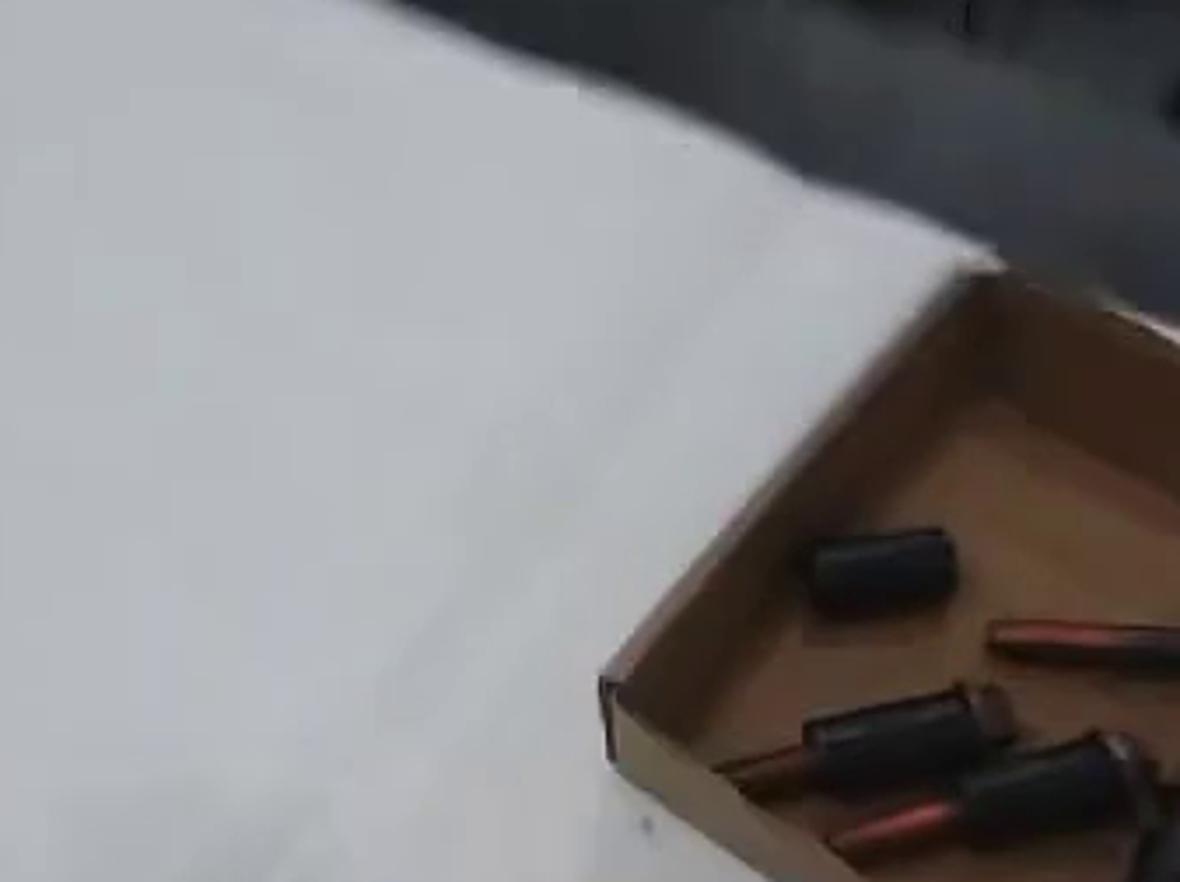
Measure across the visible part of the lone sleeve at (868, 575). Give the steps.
Physical size ≈ 3.5 cm
Endpoints: (808, 583), (957, 565)
Size in the image = sqrt((957 - 808)^2 + (583 - 565)^2) = 150 px
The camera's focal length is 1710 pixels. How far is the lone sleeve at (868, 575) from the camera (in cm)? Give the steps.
Distance = focal length * physical size / size in the image = 1710 * 3.5 / 150 = 39.9 cm
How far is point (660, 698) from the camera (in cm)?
38.1
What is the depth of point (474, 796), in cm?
39.5
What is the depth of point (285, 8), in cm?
53.5
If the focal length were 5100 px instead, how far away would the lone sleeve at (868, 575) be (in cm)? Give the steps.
Distance = focal length * physical size / size in the image = 5100 * 3.5 / 150 = 119.0 cm
